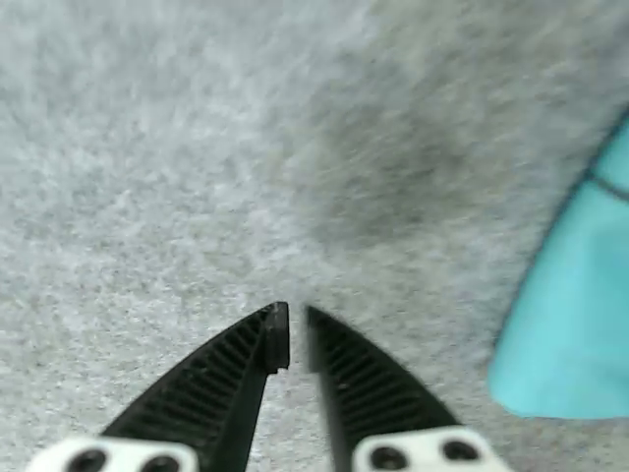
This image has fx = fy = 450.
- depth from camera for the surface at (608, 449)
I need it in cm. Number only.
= 22.0
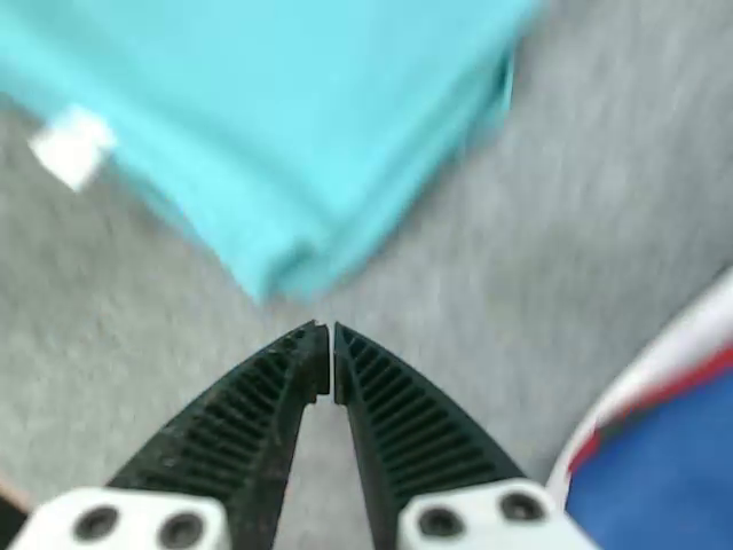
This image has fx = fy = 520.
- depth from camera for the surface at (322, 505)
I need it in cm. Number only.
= 25.5
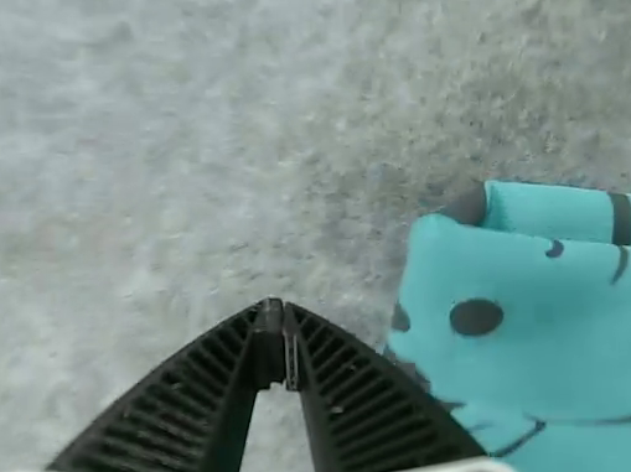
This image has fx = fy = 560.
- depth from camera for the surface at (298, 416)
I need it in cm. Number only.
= 15.6
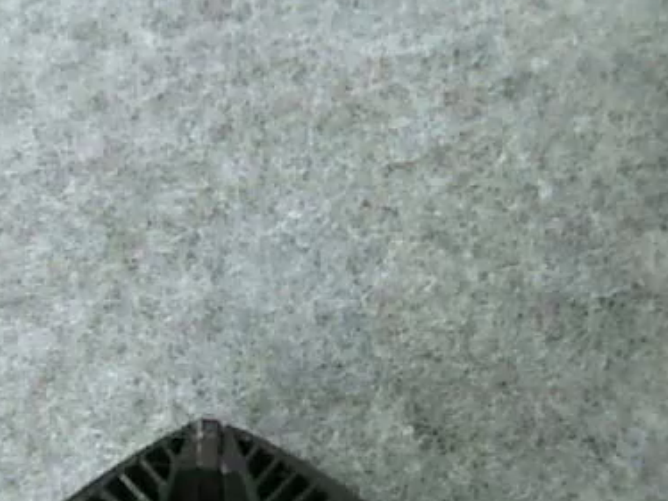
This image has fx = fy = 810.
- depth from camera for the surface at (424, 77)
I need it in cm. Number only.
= 13.5
